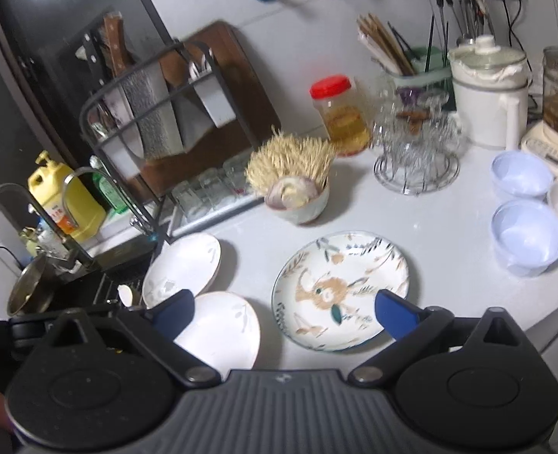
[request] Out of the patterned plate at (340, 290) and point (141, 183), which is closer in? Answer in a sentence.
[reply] Depth-wise, of the patterned plate at (340, 290) and point (141, 183), the nearer is the patterned plate at (340, 290).
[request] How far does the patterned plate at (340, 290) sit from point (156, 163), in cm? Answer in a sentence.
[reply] The distance separating point (156, 163) and the patterned plate at (340, 290) is roughly 52.0 centimetres.
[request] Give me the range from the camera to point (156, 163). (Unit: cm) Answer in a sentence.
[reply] From where the picture was taken, point (156, 163) is about 63.4 centimetres away.
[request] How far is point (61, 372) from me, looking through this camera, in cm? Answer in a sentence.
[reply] Point (61, 372) lies at roughly 4.5 centimetres from the camera.
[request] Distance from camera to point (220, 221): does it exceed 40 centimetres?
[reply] Yes.
